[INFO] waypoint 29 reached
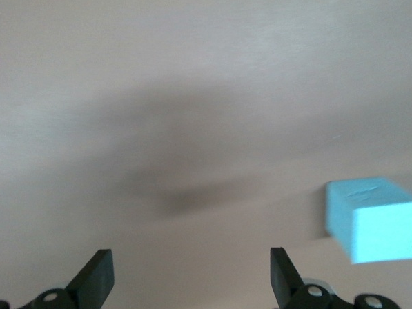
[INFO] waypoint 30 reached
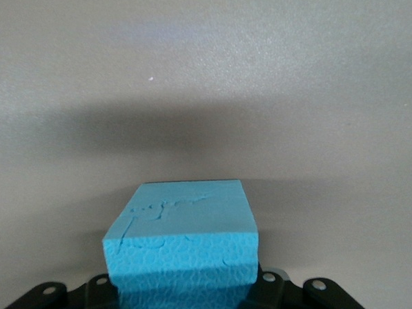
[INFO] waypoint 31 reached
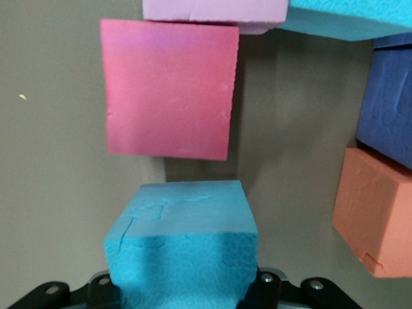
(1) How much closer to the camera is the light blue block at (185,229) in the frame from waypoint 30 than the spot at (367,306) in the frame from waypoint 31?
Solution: 13.7 centimetres
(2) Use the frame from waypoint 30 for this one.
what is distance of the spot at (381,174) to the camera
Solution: around 15.6 centimetres
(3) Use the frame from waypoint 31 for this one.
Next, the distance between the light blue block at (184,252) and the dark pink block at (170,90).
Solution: around 6.9 centimetres
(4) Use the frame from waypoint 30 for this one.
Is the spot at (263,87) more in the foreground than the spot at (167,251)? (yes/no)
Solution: no
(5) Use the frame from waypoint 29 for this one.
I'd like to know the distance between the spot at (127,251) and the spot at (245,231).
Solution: around 14.3 centimetres
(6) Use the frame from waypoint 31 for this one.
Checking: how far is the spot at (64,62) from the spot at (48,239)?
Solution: around 14.4 centimetres
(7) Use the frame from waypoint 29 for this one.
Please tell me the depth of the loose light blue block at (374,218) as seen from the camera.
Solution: around 23.2 centimetres
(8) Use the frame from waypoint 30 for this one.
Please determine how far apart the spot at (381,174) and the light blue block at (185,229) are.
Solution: around 12.5 centimetres
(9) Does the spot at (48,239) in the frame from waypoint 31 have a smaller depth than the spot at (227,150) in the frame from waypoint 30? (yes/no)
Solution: no
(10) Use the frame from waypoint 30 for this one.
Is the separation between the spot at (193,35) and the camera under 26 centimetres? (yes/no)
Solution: yes
